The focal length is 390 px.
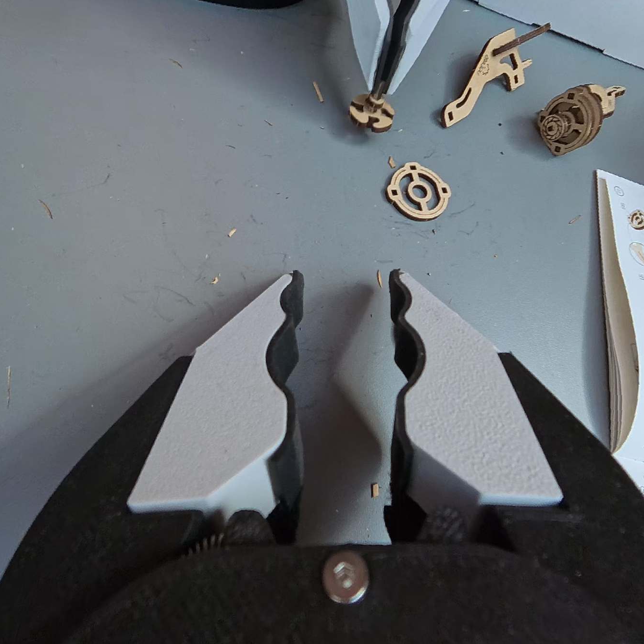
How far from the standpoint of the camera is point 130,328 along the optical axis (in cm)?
14.3

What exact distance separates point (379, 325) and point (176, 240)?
87 millimetres

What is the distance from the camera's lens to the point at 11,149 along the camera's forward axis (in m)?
0.154

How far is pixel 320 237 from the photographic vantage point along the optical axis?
16.5 cm

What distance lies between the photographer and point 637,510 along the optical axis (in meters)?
0.059

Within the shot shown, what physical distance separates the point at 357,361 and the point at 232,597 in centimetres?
10.7

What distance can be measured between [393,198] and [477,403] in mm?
120

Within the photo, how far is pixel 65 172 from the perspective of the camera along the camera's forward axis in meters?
0.155

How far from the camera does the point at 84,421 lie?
13.3 cm

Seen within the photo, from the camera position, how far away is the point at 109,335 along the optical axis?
141mm

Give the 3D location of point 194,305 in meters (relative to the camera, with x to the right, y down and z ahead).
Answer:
(-0.047, -0.007, 0.149)

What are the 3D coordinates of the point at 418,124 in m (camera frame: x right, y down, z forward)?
(0.050, -0.102, 0.192)

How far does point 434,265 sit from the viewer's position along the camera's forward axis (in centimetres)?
17.1

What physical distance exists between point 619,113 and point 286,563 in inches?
11.84

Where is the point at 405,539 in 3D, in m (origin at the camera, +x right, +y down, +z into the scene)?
(0.030, 0.076, 0.136)

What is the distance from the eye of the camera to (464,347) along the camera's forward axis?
0.093 metres

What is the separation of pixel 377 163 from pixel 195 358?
5.24 inches

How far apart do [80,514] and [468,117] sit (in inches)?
8.93
